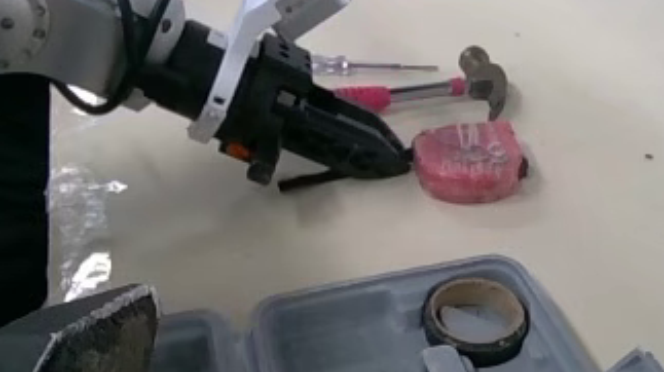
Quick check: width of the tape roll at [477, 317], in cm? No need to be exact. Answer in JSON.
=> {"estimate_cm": 4}
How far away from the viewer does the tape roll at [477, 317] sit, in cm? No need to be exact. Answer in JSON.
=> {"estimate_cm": 33}
